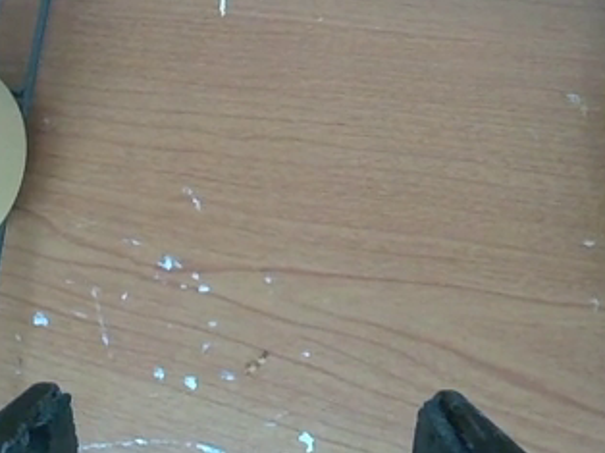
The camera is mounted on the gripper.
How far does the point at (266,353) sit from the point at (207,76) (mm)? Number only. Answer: 103
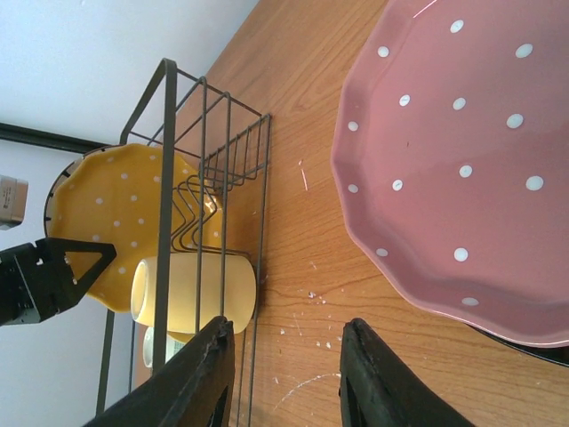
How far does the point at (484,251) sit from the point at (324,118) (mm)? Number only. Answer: 196
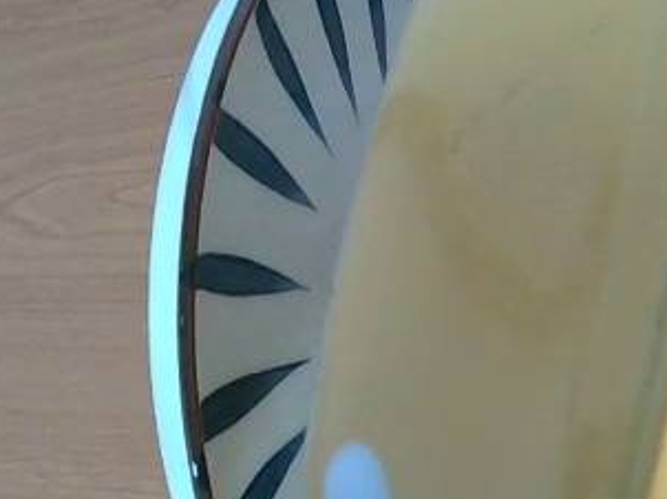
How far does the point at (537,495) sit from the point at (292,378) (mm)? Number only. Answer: 119
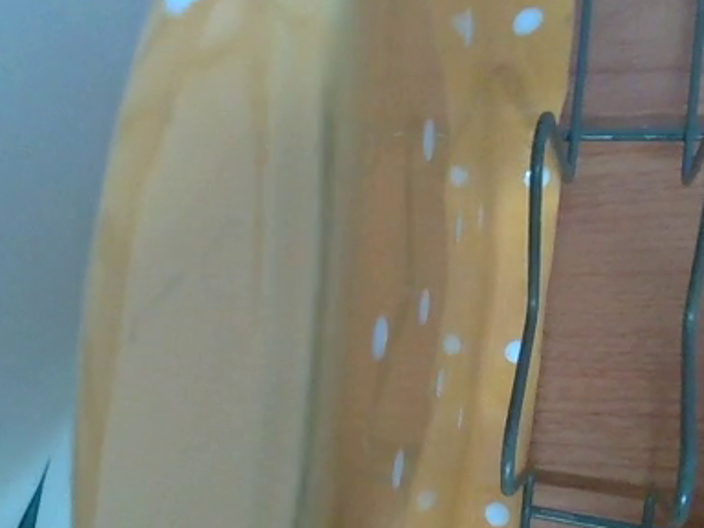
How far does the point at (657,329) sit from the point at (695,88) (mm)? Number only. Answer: 68
